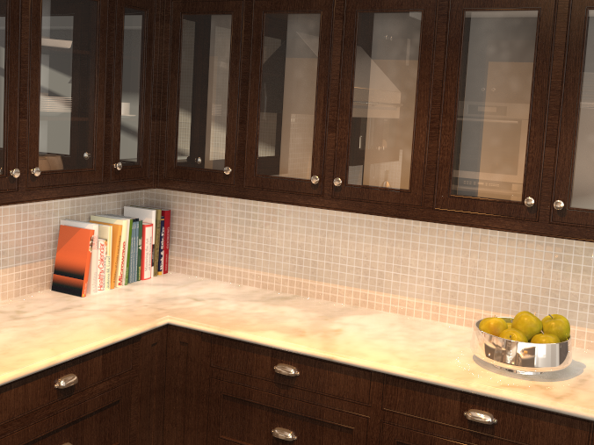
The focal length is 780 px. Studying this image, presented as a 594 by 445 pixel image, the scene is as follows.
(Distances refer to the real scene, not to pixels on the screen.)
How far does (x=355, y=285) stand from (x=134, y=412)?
1.02 m

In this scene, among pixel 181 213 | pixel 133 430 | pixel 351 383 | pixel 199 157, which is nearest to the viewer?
pixel 351 383

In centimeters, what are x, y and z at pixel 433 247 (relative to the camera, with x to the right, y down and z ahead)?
(53, 9, 306)

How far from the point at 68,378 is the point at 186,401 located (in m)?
0.59

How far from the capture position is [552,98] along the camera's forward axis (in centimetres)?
252

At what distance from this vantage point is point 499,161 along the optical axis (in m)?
2.62

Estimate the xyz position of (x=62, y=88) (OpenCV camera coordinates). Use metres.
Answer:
(-0.84, -0.48, 2.72)

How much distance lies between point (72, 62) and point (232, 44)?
2.09 ft

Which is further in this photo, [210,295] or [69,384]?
[210,295]

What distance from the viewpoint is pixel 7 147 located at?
8.26 ft

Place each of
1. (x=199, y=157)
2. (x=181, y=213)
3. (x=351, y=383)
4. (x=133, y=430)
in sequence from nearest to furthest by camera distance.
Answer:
1. (x=351, y=383)
2. (x=133, y=430)
3. (x=199, y=157)
4. (x=181, y=213)

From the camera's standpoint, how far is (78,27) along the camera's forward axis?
2747mm

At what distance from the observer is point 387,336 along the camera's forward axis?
2.84 meters

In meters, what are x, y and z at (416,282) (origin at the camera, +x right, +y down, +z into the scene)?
(0.47, 0.23, 3.11)

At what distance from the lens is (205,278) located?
356 centimetres

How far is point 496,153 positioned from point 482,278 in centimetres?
58

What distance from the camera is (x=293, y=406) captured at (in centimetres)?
273

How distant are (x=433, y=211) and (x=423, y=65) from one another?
51cm

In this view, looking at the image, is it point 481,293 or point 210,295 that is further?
point 210,295

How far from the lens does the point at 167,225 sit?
357 cm

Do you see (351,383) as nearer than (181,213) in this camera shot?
Yes

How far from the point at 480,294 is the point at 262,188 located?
0.93 m

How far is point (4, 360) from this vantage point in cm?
233
